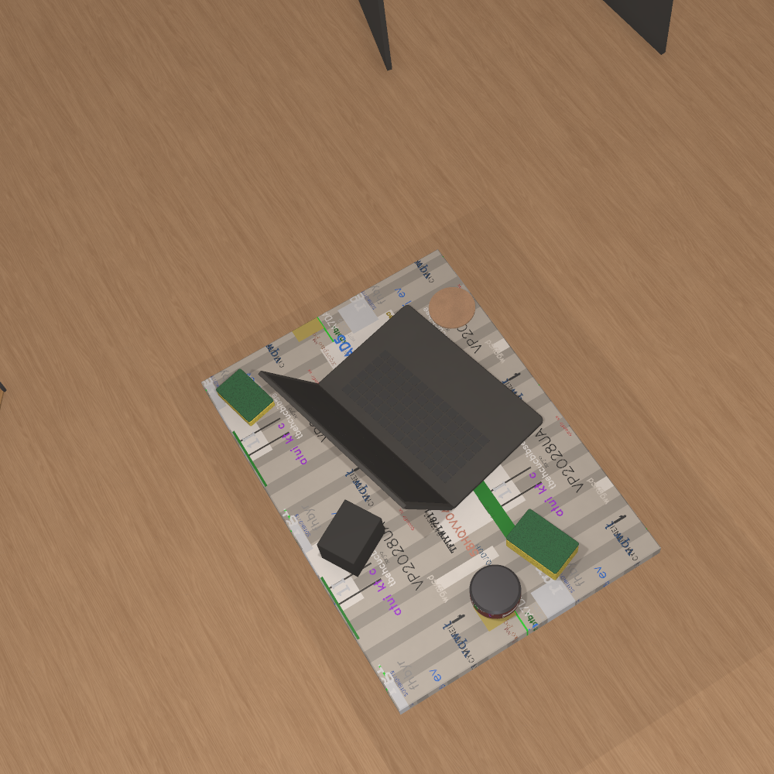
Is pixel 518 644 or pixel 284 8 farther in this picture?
pixel 284 8

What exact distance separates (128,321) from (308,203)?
1.766 feet

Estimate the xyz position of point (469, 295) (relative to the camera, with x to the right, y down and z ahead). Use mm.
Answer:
(153, -170, 2434)

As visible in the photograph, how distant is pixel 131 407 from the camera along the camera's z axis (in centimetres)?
308.8

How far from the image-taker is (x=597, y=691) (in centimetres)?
270.0

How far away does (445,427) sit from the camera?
2.311 m

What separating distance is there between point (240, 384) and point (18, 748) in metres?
0.995

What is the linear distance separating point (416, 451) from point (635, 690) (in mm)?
795

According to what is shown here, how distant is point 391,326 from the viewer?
2411 mm

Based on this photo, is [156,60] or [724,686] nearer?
[724,686]

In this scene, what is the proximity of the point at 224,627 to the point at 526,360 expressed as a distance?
91.9 cm

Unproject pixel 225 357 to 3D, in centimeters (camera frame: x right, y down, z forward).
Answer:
(-38.5, -6.9, 312.4)

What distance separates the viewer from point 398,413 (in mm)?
2331

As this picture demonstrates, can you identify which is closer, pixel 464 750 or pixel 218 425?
pixel 464 750

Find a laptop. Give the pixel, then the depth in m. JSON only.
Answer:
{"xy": [414, 413], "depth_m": 2.328}

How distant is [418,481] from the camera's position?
223.5 centimetres

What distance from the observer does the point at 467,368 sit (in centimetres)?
235.9

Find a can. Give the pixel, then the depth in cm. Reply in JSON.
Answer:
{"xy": [494, 591], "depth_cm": 214.8}

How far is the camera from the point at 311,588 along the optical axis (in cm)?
285.2
